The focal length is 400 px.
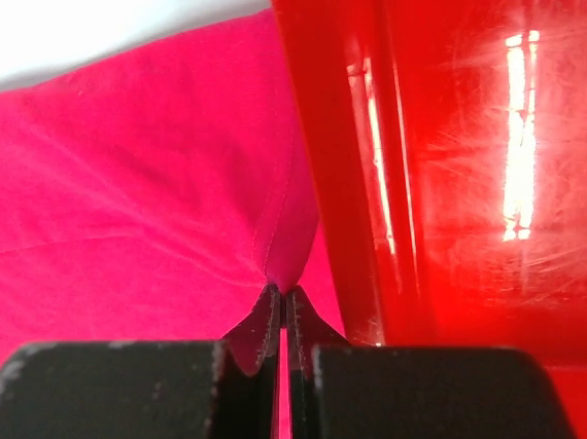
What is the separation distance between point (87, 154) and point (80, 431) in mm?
236

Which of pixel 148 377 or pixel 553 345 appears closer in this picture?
pixel 148 377

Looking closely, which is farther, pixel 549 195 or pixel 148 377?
pixel 549 195

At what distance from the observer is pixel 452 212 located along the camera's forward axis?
0.575 ft

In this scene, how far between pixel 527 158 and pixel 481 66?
41 millimetres

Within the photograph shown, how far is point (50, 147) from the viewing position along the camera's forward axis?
242 millimetres

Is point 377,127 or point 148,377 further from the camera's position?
point 377,127

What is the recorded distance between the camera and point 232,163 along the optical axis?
0.727 feet

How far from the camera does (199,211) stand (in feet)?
0.76

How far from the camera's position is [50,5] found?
0.660ft

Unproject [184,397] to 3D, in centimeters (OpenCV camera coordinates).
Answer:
(-0.9, 1.5, 3.3)

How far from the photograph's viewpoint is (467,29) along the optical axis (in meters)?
0.14

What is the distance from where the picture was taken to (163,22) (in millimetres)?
193

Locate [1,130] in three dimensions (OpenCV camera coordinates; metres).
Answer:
(-0.181, -0.055, 0.245)

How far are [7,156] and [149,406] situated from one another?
28.6cm

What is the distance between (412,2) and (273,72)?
0.07 metres

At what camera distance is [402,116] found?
16.5cm

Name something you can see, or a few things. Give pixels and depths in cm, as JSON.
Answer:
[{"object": "rigid glossy red plastic tray", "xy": [447, 180], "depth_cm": 16.9}]
